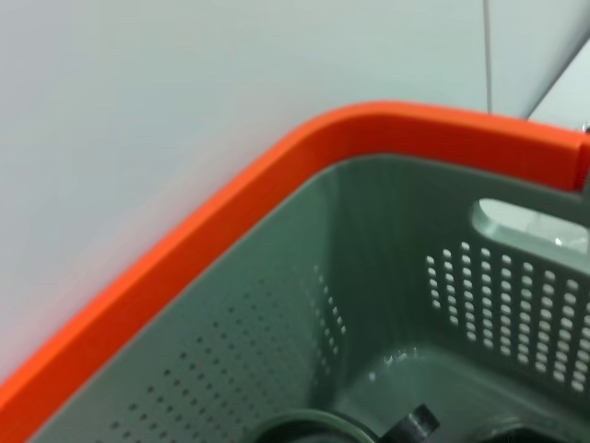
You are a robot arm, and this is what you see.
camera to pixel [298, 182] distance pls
The camera is 26.0 cm from pixel [298, 182].
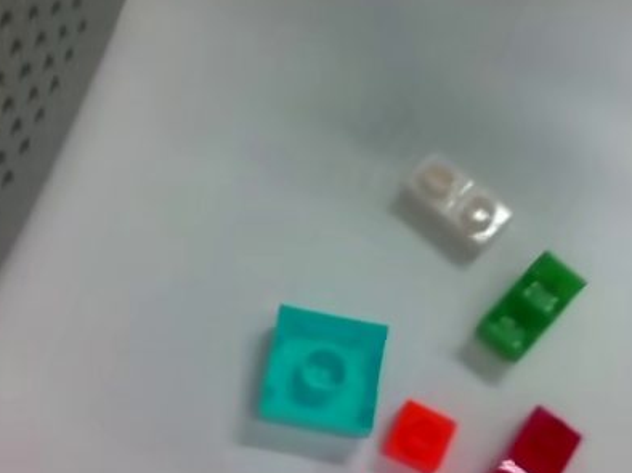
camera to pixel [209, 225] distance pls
The camera is 29.6 cm from pixel [209, 225].
